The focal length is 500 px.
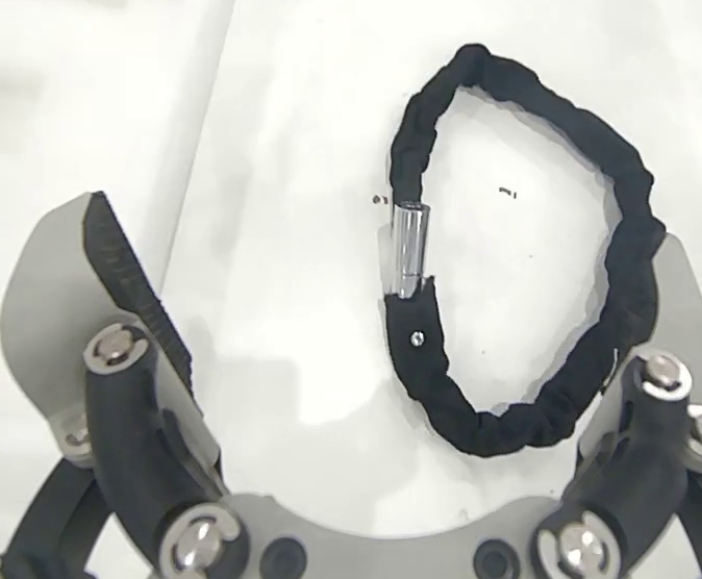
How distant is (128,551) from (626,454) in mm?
240

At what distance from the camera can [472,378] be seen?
27.5 centimetres

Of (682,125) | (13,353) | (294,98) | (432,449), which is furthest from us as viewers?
(682,125)

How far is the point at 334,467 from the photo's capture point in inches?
10.36

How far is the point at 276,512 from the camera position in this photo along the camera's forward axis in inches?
2.72

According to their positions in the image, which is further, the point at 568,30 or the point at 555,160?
the point at 568,30

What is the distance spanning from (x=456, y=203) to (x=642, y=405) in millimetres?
228

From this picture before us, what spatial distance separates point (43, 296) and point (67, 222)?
1.6cm

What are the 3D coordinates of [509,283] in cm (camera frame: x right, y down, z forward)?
(9.3, -0.3, 28.7)

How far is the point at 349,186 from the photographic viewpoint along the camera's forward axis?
0.293m

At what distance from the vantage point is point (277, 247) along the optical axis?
28.3cm

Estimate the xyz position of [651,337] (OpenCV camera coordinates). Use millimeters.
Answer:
(56, 9, 89)

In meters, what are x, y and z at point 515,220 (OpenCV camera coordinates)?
(0.100, -0.042, 0.295)

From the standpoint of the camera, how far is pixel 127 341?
0.283 feet

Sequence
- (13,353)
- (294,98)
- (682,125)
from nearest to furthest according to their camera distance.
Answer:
(13,353), (294,98), (682,125)

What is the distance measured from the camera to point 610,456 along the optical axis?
0.245 feet

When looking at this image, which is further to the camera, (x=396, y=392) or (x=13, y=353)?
(x=396, y=392)

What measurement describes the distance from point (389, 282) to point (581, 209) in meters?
0.134

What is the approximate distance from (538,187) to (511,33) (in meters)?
0.122

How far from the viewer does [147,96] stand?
0.845 ft

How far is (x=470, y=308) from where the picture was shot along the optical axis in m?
0.283

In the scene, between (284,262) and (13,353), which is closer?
(13,353)

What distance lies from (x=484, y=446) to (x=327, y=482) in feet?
0.259
